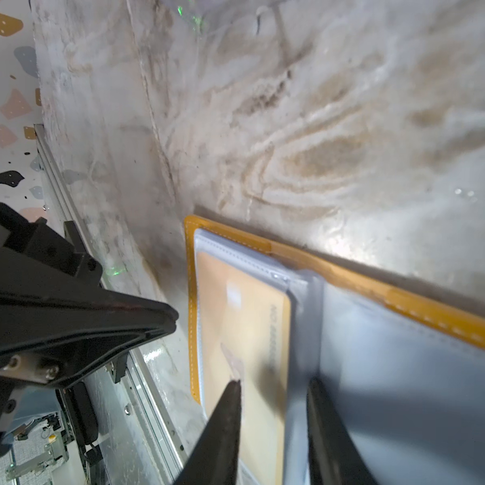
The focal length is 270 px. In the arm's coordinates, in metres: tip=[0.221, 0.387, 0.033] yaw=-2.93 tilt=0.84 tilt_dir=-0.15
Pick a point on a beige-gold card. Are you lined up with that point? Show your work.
Beige-gold card: at (243, 308)
Spot straight below the gripper: (272, 393)
Offset right in the image ≈ -0.015 m
Offset up in the image ≈ 0.025 m
Image right, in the arm's axes = (cos(yaw), sin(yaw)) = (cos(-2.93), sin(-2.93)) = (-0.978, -0.210)
Image up, in the arm's axes = (-sin(yaw), cos(yaw)) = (0.210, -0.978)
Move = offset right * image right + offset up * image up = -0.015 * (-0.978, -0.210) + 0.025 * (0.210, -0.978) = (0.020, -0.021) m
New position = tip + move = (0.221, 0.387) + (0.020, -0.021) = (0.241, 0.366) m
Length of the move = sqrt(0.020^2 + (-0.021)^2) = 0.029 m
Lined up (within 0.02 m)? 0.029 >= 0.02, so no
